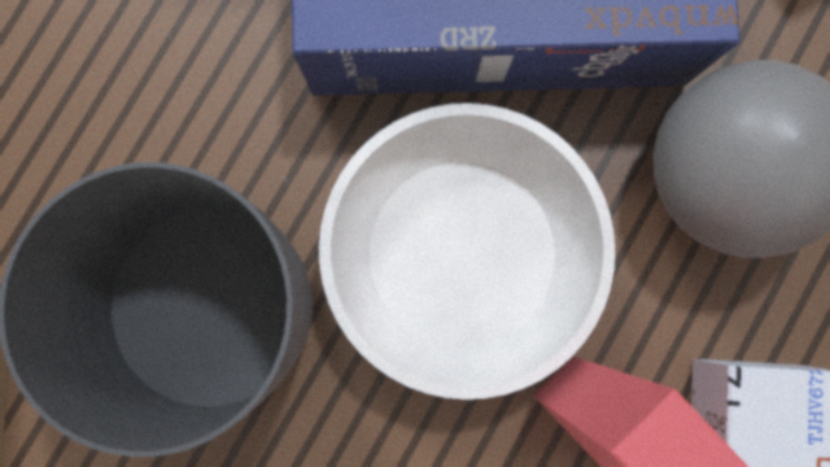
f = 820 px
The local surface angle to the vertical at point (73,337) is 3 deg.
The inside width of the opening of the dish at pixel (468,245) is 0.093m.
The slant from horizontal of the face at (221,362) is 0 deg.
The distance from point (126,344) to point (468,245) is 0.132m.
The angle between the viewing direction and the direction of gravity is 5 deg.
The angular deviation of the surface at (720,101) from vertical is 40 deg.
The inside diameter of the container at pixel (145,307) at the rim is 0.080m.
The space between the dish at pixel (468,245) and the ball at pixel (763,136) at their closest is 0.020m.
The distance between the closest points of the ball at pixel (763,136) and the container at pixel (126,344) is 0.125m.
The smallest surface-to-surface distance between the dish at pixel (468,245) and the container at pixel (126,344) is 0.006m.
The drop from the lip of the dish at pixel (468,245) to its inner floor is 0.028m.
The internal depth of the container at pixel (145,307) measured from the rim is 0.074m.
